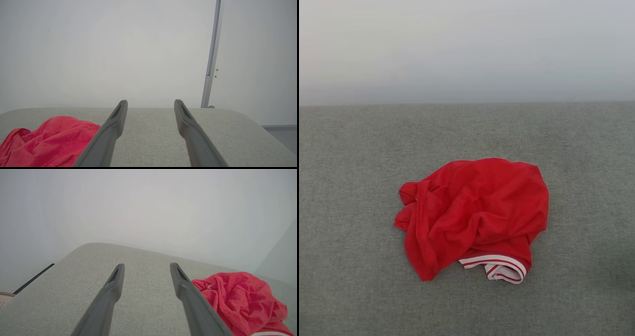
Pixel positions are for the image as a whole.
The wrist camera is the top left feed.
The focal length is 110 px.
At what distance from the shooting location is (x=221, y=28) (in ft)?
1.829

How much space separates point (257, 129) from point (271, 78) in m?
0.501

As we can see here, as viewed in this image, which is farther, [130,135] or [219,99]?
[219,99]

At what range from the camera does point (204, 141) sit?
0.211 feet

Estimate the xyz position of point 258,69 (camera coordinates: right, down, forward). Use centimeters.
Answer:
(62.2, -7.7, 62.5)

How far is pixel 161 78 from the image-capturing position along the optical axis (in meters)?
0.600

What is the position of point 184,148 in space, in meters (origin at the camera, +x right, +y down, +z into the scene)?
(0.089, 0.159, 0.279)

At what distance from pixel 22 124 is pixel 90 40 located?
1.395ft

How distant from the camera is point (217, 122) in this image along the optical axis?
381mm

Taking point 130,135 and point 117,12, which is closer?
point 130,135

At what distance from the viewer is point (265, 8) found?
20.66 inches

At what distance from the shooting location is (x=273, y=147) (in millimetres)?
277

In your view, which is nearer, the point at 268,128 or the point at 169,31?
the point at 169,31

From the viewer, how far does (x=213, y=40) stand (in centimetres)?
57.2

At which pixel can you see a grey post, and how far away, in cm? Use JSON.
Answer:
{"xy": [212, 58], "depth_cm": 61.1}

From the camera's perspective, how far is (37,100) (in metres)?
0.669

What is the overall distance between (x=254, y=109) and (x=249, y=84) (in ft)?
0.574

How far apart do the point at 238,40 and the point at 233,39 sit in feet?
0.093
